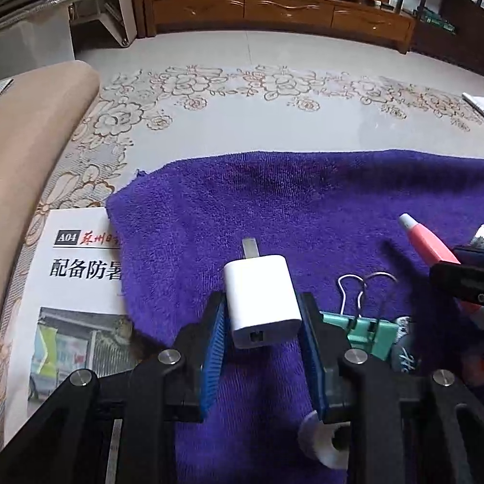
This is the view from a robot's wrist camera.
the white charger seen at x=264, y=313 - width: 2.5 cm
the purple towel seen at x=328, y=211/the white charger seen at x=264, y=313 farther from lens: The purple towel
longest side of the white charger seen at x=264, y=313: 4.6 cm
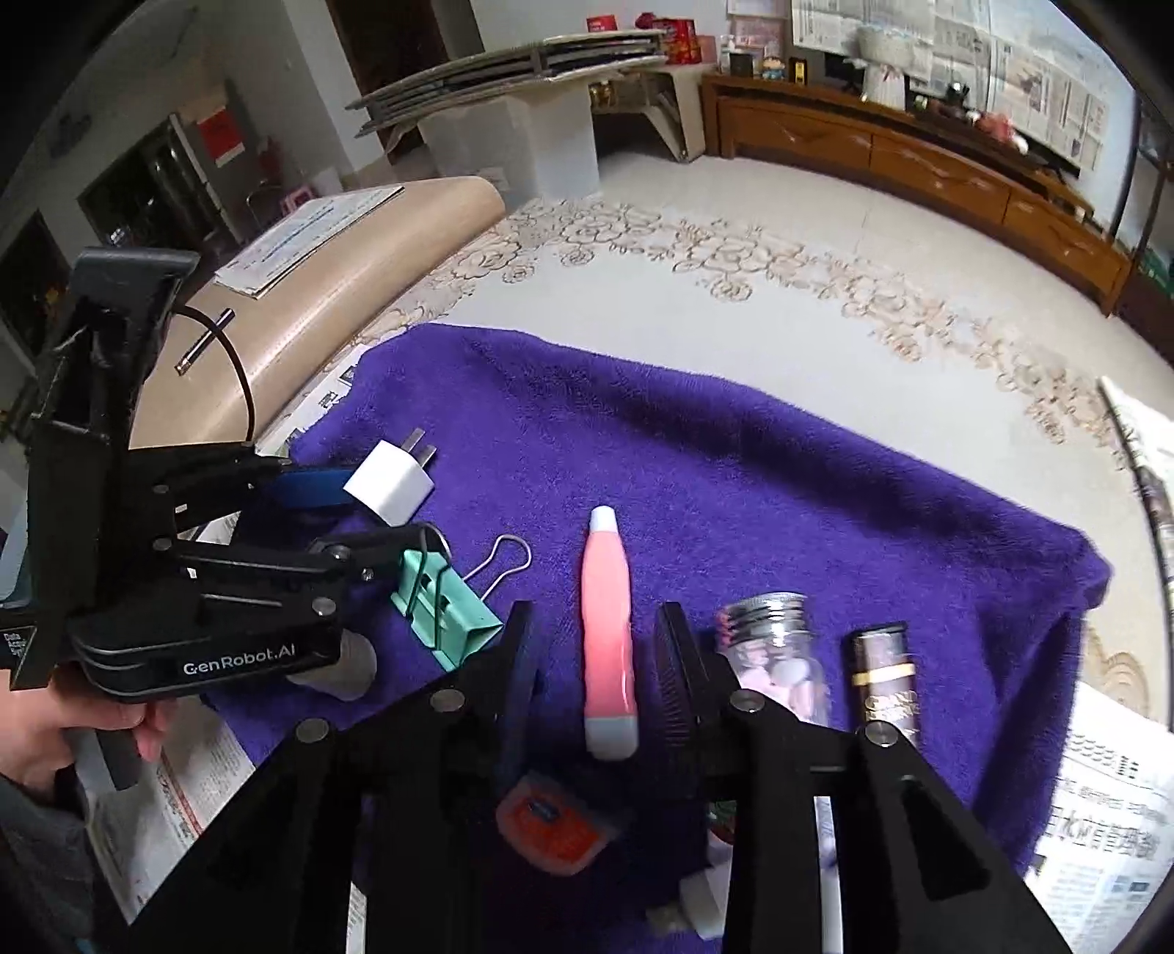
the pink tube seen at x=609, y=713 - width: 1.5 cm
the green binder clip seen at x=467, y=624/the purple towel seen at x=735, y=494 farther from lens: The purple towel
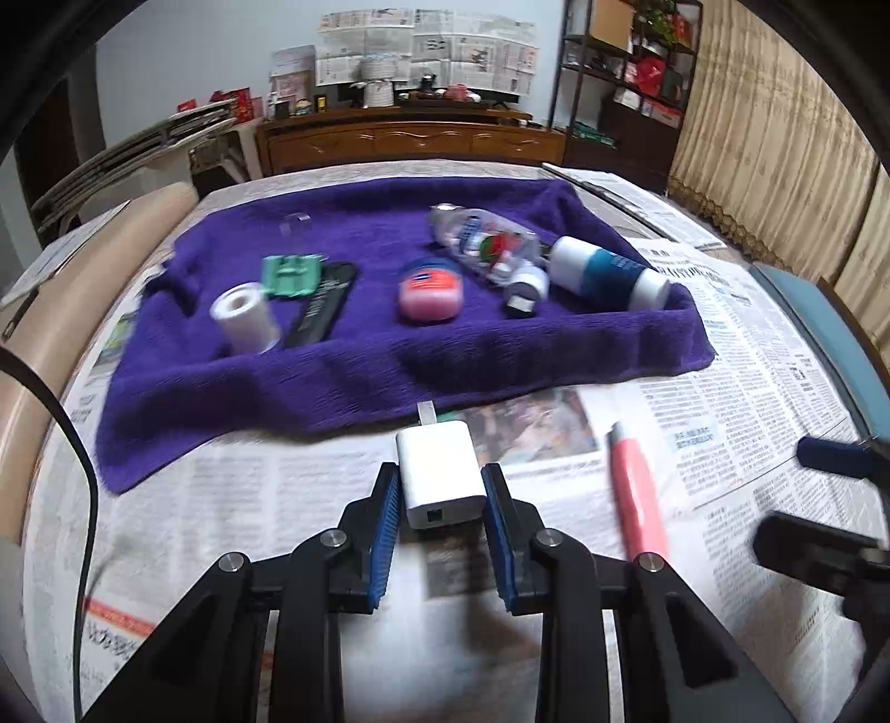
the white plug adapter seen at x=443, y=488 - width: 2.5 cm
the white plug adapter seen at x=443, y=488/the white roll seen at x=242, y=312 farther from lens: The white roll
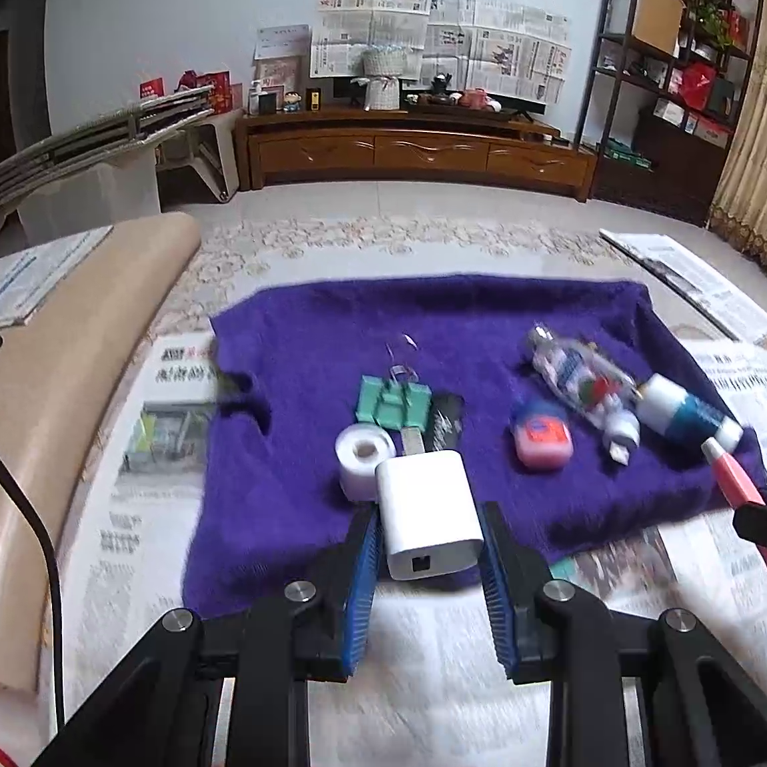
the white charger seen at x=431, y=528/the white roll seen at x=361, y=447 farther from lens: The white roll
